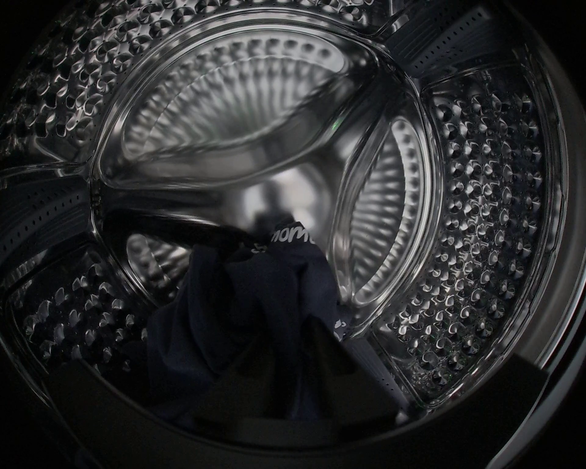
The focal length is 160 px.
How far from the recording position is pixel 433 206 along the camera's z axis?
0.187 m

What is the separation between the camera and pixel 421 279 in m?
0.193

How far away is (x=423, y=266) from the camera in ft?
0.646

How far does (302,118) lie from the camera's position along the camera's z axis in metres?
0.119

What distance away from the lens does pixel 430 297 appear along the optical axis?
0.168 m

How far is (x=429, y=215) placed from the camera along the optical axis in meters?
0.189
